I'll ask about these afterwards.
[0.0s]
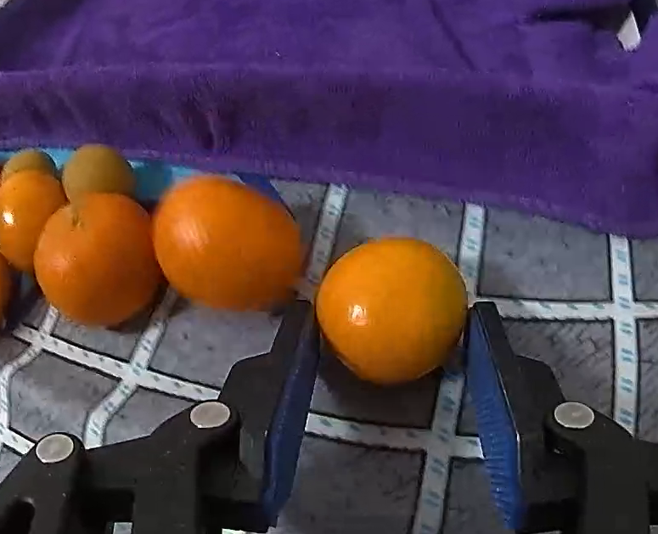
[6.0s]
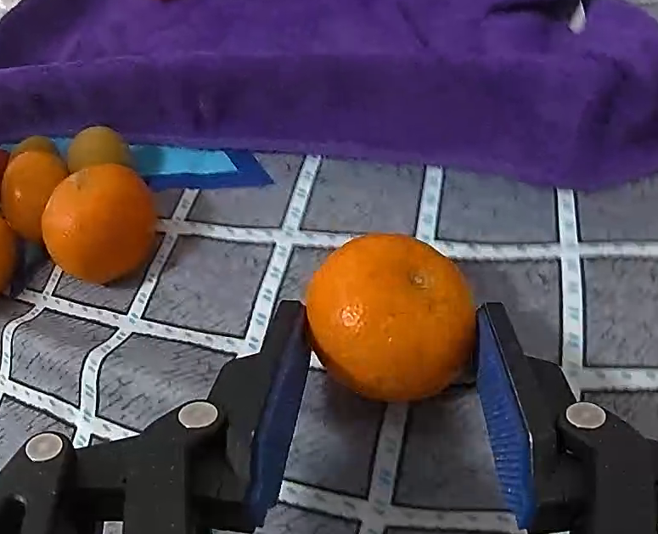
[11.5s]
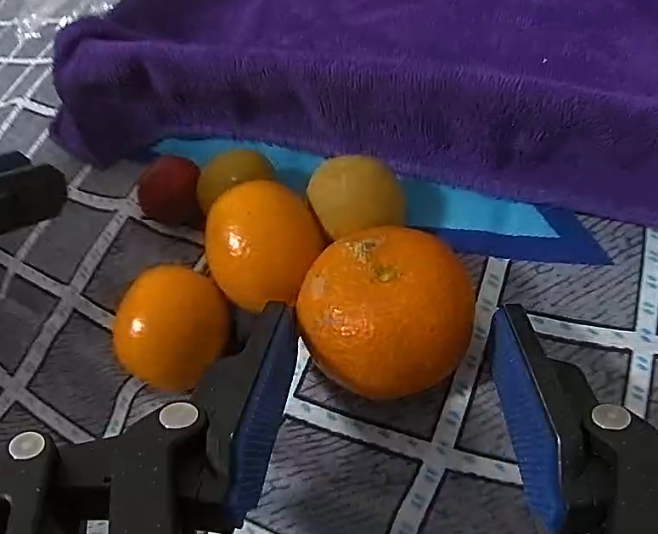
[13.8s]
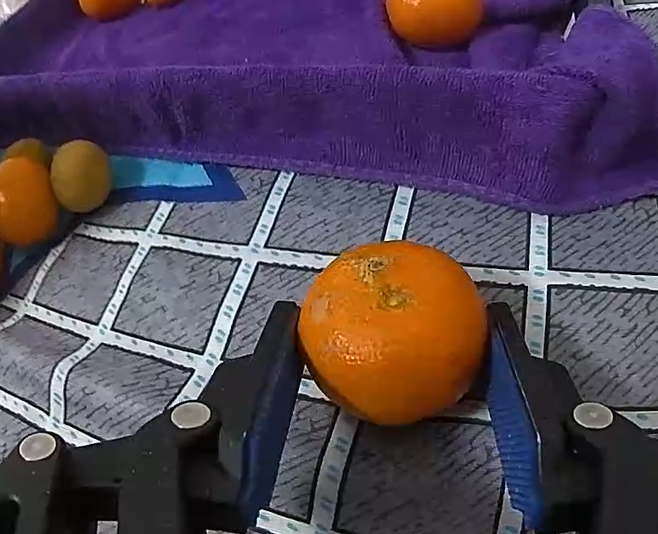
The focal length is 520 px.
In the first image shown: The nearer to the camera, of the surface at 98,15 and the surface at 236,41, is the surface at 236,41.
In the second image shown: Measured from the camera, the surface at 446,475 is 0.113 meters away.
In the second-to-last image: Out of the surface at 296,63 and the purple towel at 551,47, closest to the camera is the surface at 296,63.
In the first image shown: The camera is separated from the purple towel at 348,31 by 0.200 meters.
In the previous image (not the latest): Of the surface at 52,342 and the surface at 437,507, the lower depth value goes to the surface at 437,507.
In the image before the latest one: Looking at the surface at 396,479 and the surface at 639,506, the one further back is the surface at 396,479.
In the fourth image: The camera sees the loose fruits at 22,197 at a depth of 0.172 meters.
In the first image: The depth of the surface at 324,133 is 0.149 meters.
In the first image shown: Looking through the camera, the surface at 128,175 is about 0.168 meters away.
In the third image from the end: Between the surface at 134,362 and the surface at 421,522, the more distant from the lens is the surface at 134,362.
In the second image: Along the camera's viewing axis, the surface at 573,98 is 0.135 meters out.
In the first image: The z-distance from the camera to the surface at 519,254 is 0.137 meters.
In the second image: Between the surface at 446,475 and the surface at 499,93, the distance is 0.108 meters.
